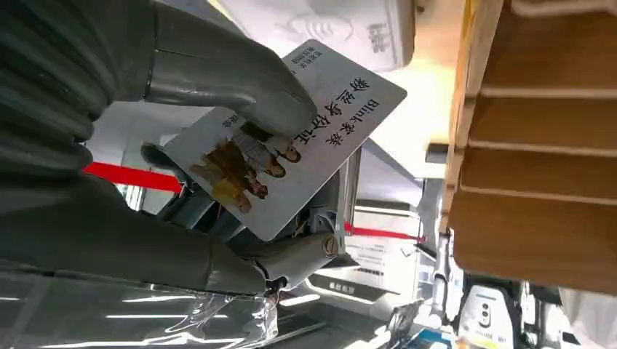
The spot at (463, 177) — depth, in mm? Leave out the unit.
152

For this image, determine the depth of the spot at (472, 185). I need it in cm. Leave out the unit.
15.0

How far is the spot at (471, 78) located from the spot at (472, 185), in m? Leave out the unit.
0.062

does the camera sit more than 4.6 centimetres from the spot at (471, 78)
yes

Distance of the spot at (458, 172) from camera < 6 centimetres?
no

